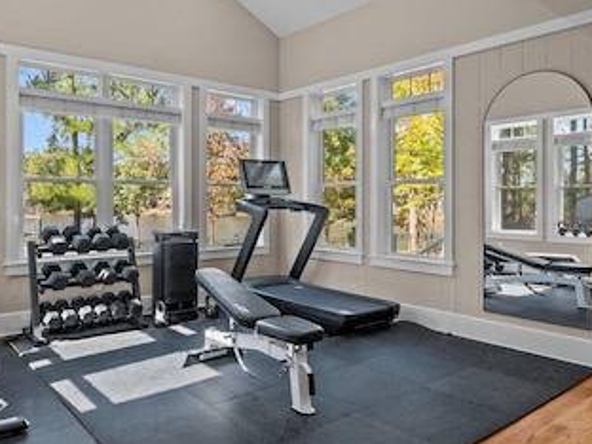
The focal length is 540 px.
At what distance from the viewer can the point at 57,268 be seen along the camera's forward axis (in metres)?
4.98

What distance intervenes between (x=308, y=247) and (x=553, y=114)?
247 centimetres

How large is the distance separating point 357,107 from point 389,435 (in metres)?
3.68

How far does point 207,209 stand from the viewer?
616 centimetres

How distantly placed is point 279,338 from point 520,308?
2.24 metres

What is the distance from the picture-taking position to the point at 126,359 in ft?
13.4

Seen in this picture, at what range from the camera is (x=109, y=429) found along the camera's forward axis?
2.85 metres

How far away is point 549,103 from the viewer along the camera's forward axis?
4.09m

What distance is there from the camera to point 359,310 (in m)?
4.85

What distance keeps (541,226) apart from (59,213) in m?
4.31

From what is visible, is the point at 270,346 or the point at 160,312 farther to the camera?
the point at 160,312

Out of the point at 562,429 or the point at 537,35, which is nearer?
the point at 562,429

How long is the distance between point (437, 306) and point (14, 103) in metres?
4.21

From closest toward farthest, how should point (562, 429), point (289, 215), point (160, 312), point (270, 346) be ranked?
point (562, 429)
point (270, 346)
point (160, 312)
point (289, 215)

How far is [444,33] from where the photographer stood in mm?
4804

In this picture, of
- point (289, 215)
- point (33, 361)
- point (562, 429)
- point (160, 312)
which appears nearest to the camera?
point (562, 429)

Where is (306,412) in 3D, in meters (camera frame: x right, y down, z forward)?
(0.06, 1.06, 3.03)

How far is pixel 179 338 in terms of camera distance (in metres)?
4.69

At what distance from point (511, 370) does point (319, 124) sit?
353 cm

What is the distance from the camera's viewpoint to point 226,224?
6383 mm

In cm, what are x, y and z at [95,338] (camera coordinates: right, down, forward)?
(-170, 99, 466)

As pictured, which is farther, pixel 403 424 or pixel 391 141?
pixel 391 141

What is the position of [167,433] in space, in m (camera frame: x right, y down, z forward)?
(-0.65, 1.08, 2.81)
